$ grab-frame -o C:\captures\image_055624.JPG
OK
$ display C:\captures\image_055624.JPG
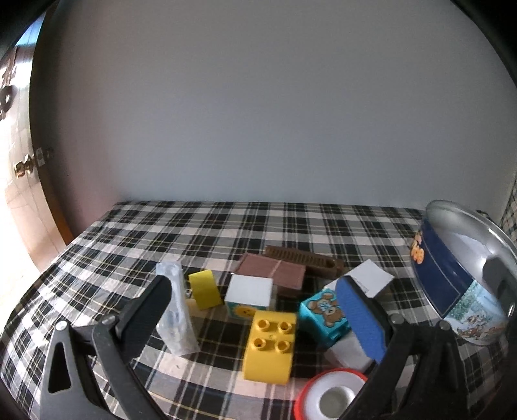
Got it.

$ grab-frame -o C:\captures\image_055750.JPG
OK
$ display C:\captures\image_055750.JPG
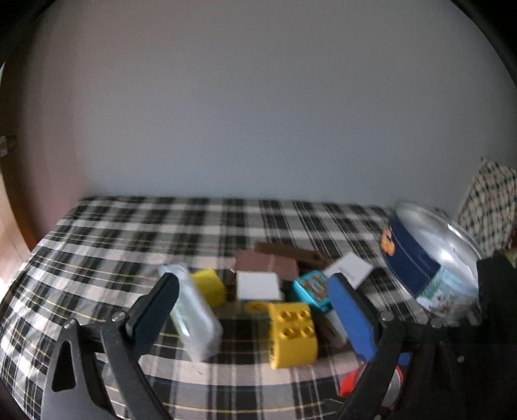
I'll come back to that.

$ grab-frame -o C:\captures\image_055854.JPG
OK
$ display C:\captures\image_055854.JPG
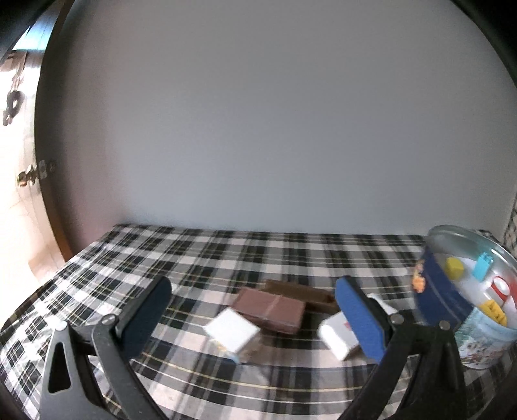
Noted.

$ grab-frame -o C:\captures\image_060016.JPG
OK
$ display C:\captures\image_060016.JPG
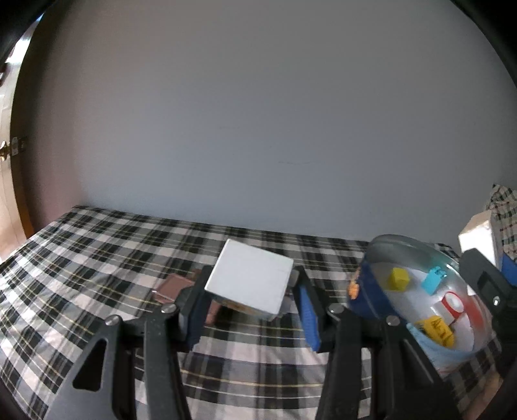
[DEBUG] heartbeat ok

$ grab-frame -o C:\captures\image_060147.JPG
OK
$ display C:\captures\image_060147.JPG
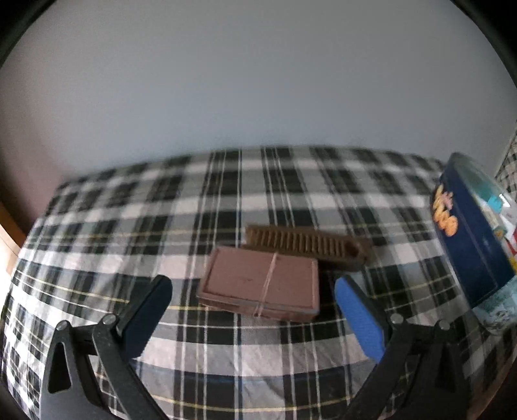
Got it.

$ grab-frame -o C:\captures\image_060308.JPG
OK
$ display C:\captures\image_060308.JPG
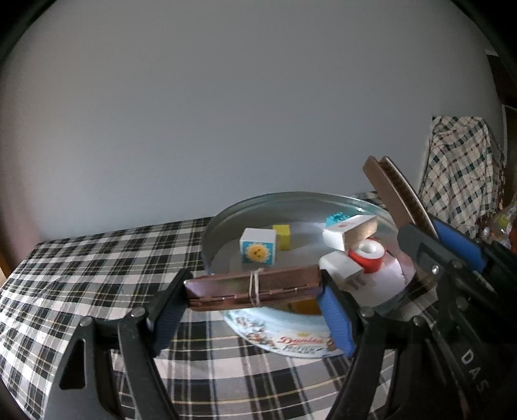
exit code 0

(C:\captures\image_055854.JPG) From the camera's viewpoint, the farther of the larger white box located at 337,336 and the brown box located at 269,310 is the brown box.
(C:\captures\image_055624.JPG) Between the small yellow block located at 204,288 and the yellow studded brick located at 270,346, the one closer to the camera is the yellow studded brick.
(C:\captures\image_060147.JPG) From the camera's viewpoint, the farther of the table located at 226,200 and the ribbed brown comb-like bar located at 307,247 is the table.
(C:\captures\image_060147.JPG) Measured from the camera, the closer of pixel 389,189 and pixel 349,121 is pixel 389,189.
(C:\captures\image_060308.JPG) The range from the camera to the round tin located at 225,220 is 29 cm.
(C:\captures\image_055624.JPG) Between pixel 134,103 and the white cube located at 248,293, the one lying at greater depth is pixel 134,103.
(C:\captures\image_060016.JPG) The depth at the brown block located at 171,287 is 20 cm.
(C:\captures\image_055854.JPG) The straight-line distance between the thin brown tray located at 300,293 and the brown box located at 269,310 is 5 cm.
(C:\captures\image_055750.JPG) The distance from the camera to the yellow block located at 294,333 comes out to 13 cm.
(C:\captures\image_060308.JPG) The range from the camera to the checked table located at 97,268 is 27 cm.
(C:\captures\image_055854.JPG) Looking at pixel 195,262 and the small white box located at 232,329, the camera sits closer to the small white box located at 232,329.
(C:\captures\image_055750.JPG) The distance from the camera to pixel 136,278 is 20 cm.
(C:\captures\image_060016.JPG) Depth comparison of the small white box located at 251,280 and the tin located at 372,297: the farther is the tin.
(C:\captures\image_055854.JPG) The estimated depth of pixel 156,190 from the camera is 40 cm.
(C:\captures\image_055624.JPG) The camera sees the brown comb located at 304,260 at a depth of 23 cm.
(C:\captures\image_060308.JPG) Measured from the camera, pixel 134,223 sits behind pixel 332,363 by 28 cm.
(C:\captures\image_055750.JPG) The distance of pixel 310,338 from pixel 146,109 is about 42 cm.
